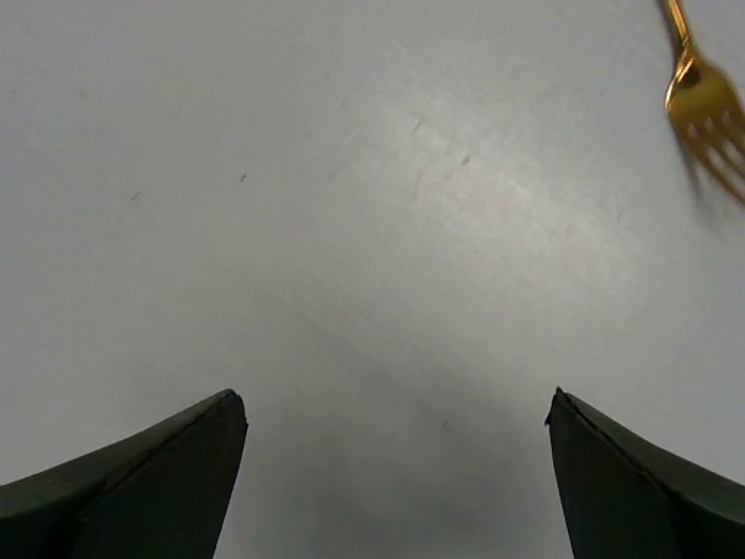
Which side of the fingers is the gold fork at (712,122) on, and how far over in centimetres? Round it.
12 cm right, roughly.
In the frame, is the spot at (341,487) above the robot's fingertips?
No.
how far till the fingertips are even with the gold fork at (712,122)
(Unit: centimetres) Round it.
12 cm forward.
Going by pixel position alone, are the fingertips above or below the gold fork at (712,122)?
The fingertips appear below the gold fork at (712,122) in the image.
